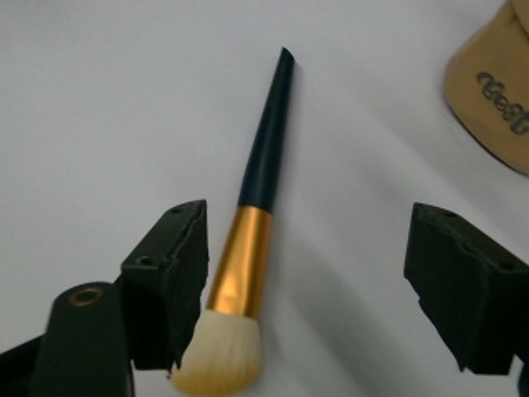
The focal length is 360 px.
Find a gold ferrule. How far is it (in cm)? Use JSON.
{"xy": [237, 286], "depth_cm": 14.8}
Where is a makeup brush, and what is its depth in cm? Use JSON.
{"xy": [220, 368], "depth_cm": 13.4}
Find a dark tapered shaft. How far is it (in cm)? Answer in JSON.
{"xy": [258, 186], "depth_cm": 16.5}
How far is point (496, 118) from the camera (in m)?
0.161
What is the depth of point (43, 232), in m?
0.179
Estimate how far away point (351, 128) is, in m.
0.188
